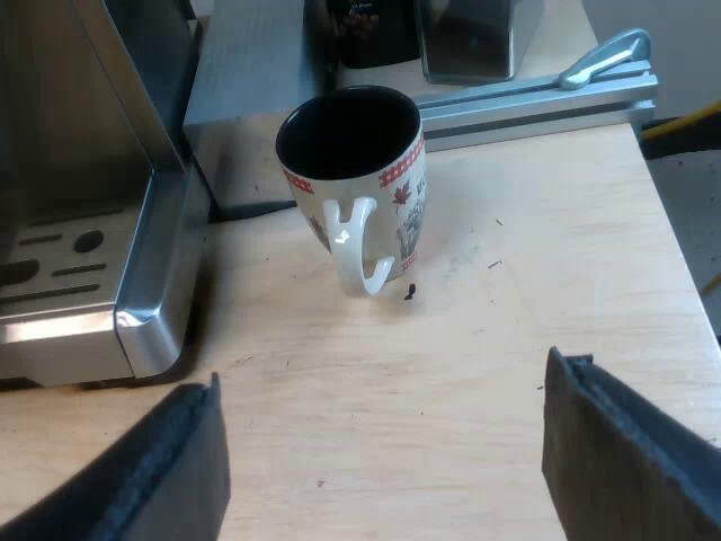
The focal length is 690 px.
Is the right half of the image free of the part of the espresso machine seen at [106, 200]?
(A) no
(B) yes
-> B
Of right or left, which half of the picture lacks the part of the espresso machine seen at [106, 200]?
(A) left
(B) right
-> B
